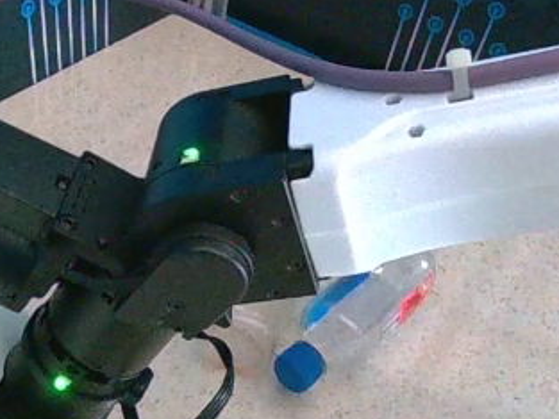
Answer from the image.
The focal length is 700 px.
How far away from the viewer does the surface at column 227, row 410 sit? No need to be exact. Tell me briefly.
Roughly 48 centimeters from the viewpoint.
How far away from the viewer does the surface at column 295, row 391 sit? No need to be exact. Tell me briefly.
Roughly 48 centimeters from the viewpoint.
How far away from the viewer does the surface at column 356, row 134 sit? No need to be exact. Tell me briefly.
Roughly 23 centimeters from the viewpoint.
How far away from the viewer does the surface at column 252, row 325 sit? No need to be exact. Tell me briefly.
Roughly 54 centimeters from the viewpoint.
How far away from the viewer does the surface at column 511, row 223 sit? No need to be exact. Tell me briefly.
Roughly 24 centimeters from the viewpoint.
How far away from the viewer does the surface at column 191, row 359 sit? No need to be exact. Tell me briefly.
Roughly 51 centimeters from the viewpoint.
Determine whether the surface at column 497, row 257 is located at a distance greater than 110 centimeters from the camera. True or false?
False.
Work out how far the surface at column 356, row 134 is from the surface at column 497, row 257. No need to be exact. Tell me briefly.
roughly 45 centimeters
